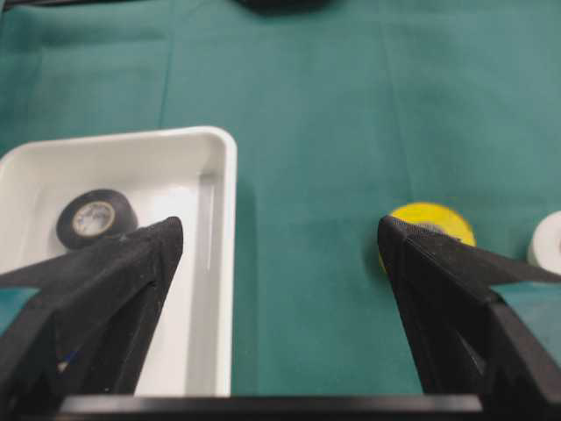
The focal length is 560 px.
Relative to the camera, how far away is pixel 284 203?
0.506 meters

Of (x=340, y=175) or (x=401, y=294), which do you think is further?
(x=340, y=175)

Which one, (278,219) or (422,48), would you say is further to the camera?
(422,48)

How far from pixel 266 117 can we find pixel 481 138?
20.9 cm

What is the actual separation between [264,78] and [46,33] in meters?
0.292

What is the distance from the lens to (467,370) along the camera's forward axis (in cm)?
12.5

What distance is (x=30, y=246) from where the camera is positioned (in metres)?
0.507

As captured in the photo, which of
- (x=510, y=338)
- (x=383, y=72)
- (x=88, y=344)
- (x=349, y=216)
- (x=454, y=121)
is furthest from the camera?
(x=383, y=72)

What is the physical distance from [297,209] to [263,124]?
0.364 feet

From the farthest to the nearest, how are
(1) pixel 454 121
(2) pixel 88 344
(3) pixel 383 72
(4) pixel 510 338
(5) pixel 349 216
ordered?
(3) pixel 383 72 → (1) pixel 454 121 → (5) pixel 349 216 → (2) pixel 88 344 → (4) pixel 510 338

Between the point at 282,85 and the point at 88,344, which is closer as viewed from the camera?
the point at 88,344

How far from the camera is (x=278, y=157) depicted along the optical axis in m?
0.538

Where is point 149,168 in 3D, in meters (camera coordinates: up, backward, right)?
(0.036, -0.536, -0.118)

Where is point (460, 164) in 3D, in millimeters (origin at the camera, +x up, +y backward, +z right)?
(38, -511, 173)

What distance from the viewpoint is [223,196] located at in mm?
472

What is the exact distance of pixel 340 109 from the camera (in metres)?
0.565

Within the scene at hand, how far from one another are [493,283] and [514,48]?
0.559 metres

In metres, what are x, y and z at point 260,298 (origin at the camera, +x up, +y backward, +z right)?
(-0.075, -0.455, -0.009)

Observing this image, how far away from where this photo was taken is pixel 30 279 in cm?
10.5

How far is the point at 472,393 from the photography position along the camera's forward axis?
0.394 ft

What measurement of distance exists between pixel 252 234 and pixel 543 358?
40.7 cm

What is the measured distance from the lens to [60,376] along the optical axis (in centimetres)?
9.4

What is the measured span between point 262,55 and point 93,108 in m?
0.194
